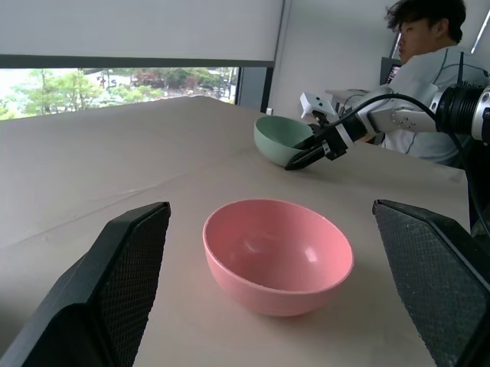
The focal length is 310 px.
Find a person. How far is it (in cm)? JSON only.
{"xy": [432, 61], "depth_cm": 92.7}
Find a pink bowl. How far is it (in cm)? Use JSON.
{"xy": [277, 254], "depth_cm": 31.5}
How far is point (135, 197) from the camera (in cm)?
38.9
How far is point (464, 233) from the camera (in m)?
0.07
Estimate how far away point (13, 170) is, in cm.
41.6
